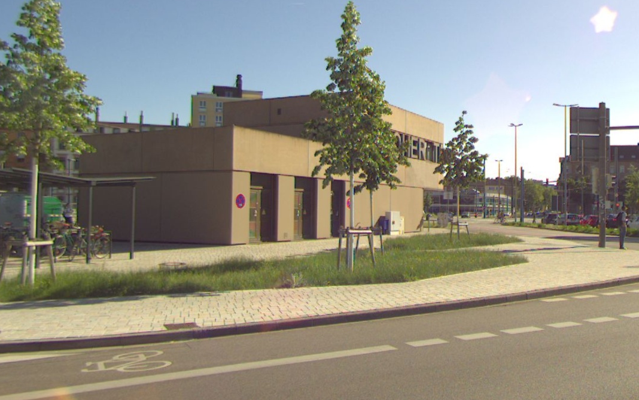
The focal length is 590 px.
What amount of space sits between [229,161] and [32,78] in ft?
39.6

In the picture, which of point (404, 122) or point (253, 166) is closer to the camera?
point (253, 166)

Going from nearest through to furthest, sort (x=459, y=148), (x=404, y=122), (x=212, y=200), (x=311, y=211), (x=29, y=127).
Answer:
(x=29, y=127) < (x=212, y=200) < (x=459, y=148) < (x=311, y=211) < (x=404, y=122)

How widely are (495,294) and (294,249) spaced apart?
12939 mm

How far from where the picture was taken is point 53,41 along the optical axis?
1257 centimetres

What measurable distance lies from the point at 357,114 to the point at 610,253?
31.9 feet

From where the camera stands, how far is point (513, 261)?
15.5 m

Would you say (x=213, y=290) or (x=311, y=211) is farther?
(x=311, y=211)

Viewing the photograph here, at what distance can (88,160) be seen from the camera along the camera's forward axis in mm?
28594

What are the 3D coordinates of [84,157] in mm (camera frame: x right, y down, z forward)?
(-10420, -1840, 28733)

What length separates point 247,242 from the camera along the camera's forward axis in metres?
23.5

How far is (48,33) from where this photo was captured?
41.1ft

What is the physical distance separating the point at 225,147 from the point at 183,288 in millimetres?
13368

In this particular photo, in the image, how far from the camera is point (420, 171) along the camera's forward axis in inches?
1551

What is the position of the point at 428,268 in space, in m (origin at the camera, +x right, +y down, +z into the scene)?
(2.48, 1.51, 13.24)

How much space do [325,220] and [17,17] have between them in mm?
18971

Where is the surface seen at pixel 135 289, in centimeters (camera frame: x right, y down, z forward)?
(-328, 157, 1150)

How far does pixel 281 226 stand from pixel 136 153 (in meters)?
6.82

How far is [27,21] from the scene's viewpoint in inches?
490

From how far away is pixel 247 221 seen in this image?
25469 millimetres

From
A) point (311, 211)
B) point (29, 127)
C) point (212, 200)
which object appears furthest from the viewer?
point (311, 211)

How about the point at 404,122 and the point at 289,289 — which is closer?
the point at 289,289

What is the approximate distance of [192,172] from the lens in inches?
990
